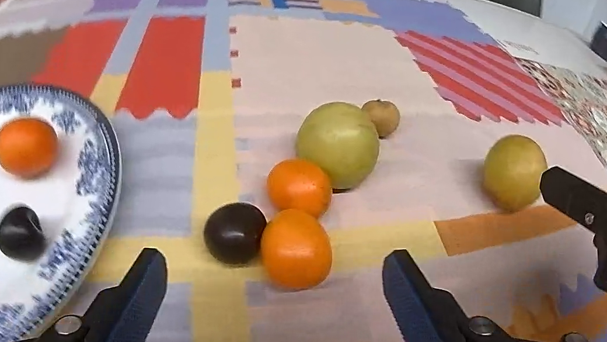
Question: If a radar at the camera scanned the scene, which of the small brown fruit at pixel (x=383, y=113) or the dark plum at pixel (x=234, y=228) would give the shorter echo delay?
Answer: the dark plum

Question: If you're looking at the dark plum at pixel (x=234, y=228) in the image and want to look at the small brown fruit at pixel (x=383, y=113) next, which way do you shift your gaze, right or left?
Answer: right

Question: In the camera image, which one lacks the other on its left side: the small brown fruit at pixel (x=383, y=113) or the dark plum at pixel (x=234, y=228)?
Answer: the dark plum

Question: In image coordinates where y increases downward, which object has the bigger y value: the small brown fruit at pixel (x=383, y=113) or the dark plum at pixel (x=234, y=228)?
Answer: the dark plum

